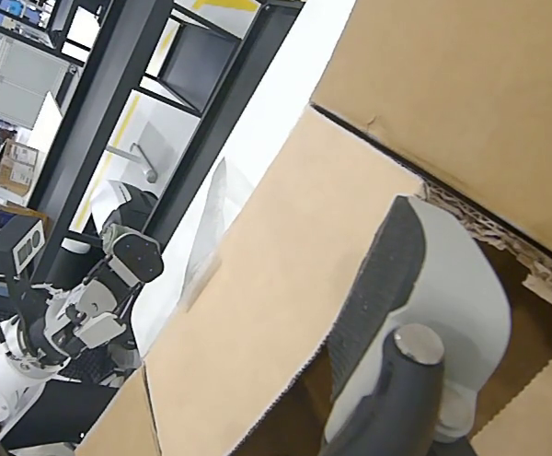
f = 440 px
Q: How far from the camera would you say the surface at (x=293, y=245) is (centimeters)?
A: It's about 23.9 centimeters away.
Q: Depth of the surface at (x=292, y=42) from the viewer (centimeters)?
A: 59.8 centimeters, roughly.
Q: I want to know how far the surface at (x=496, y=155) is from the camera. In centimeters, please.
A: Depth: 17.2 centimeters.
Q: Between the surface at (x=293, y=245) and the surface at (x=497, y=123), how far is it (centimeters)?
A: My estimate is 10.8 centimeters.
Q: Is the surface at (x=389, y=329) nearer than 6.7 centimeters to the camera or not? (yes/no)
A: no
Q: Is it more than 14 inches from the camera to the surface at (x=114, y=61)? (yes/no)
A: yes
